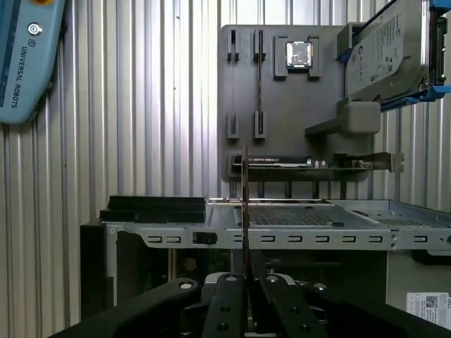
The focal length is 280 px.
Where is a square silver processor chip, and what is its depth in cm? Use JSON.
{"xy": [298, 49], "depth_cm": 36.8}
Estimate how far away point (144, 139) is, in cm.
38.9
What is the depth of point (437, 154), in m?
0.396
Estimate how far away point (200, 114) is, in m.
0.389
